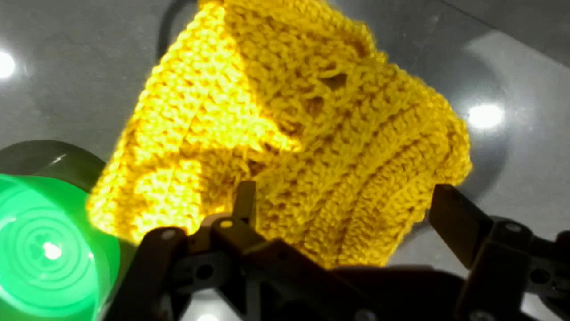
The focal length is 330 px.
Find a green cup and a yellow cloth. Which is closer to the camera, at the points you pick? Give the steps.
Green cup: pixel (42, 276), depth ≈ 21.3 cm
Yellow cloth: pixel (290, 129), depth ≈ 16.5 cm
Comparison: 16.5 < 21.3
Closer to the camera: yellow cloth
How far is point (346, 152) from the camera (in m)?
0.168
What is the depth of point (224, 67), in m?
0.158
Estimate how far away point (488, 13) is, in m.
0.197
